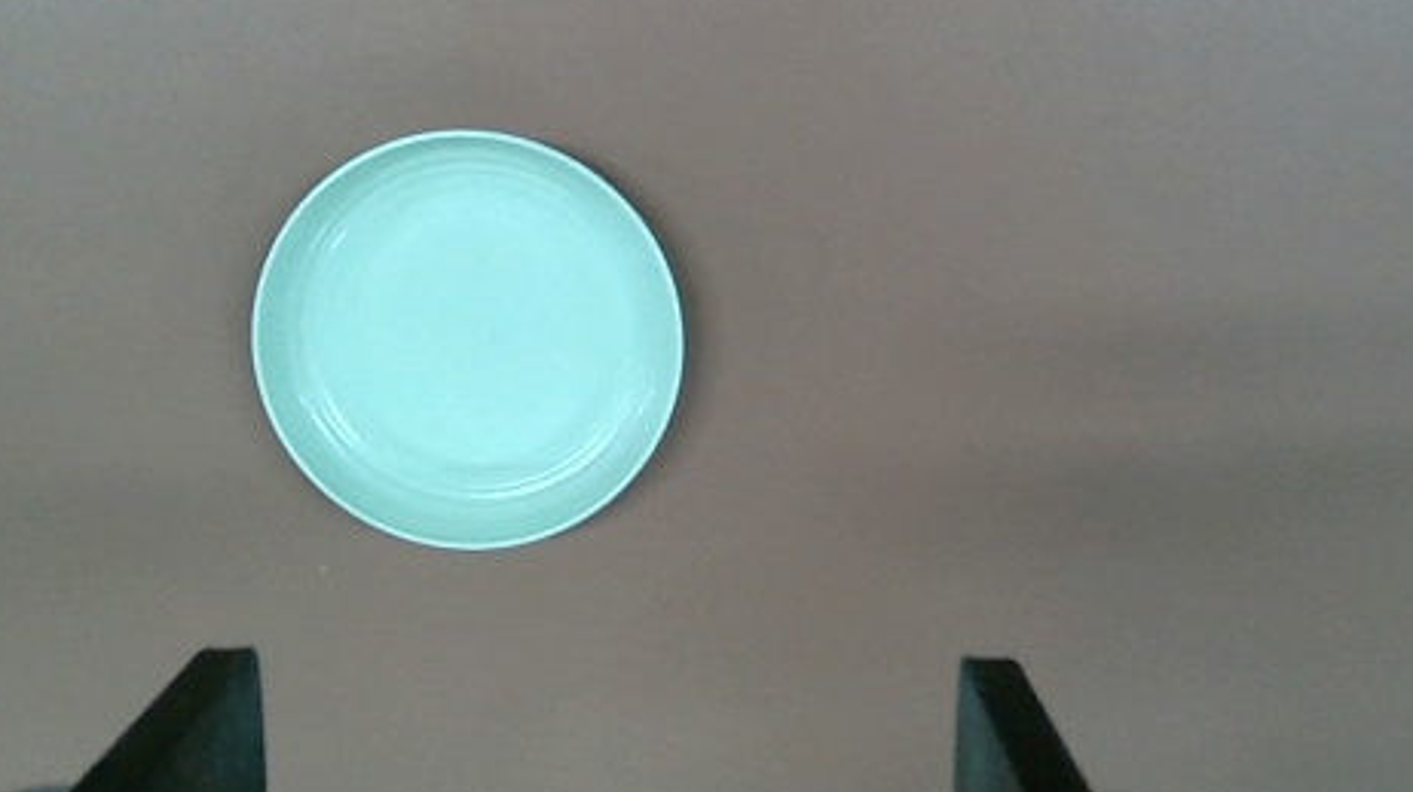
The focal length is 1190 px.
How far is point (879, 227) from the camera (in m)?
0.564
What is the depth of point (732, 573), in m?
0.592
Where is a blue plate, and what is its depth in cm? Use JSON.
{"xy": [469, 322], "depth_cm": 56.4}
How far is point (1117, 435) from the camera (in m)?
0.581
